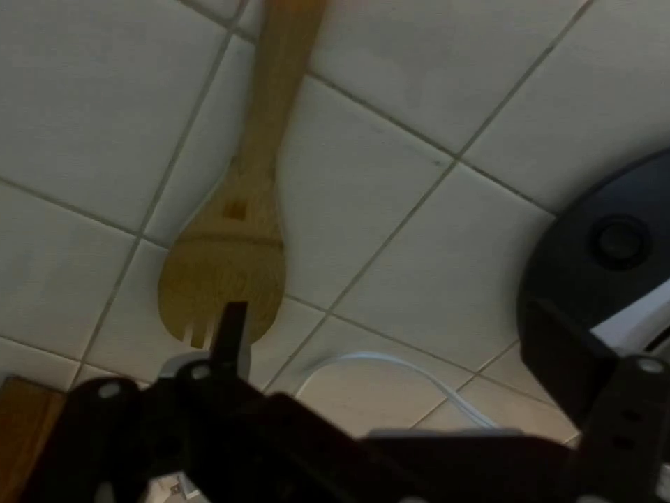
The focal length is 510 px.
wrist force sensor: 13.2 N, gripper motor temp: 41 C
closer to camera: point (631, 444) or point (351, 99)?
Answer:
point (631, 444)
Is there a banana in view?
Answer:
No, none in view.
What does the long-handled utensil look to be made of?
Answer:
Wood, by the look of it.
Am I right that point (52, 46) is closer to the camera than the spoon at pixel (235, 251), or not? Answer yes or no.
Answer:
yes
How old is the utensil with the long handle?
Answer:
Can't tell from a photo.
Report the depth value at point (636, 37). Report lengths in mm.
Answer:
212 mm
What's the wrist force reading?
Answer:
13.2 N
Estimate, in the real 3D scene, the distance from point (351, 99) to the spoon at pixel (235, 251). Report lengths in mm.
Answer:
92 mm
